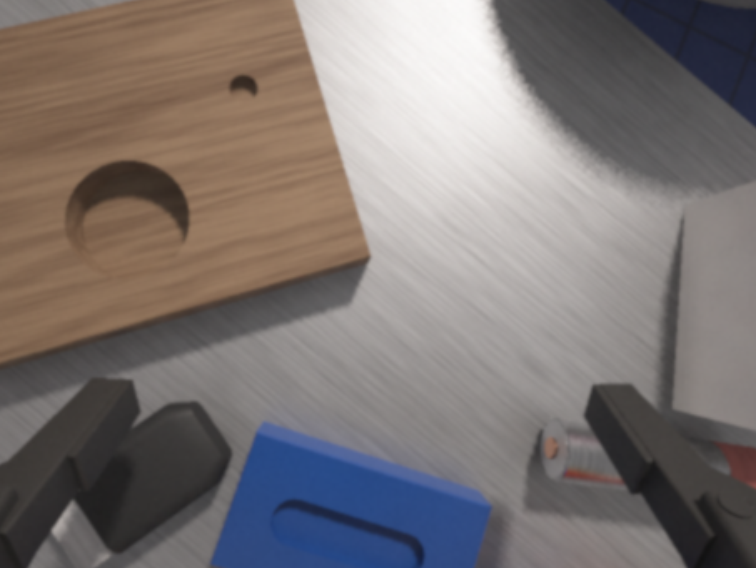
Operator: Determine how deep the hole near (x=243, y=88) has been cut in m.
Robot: 0.003 m
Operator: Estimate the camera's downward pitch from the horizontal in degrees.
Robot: 83°
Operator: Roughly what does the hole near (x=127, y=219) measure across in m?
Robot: 0.034 m
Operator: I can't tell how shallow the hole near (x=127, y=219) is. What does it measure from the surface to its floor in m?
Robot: 0.009 m
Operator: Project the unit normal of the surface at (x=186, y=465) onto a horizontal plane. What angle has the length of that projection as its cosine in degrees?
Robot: 89°
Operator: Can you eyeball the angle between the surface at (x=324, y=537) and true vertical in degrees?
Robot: 90°
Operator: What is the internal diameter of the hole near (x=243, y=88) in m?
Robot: 0.008 m
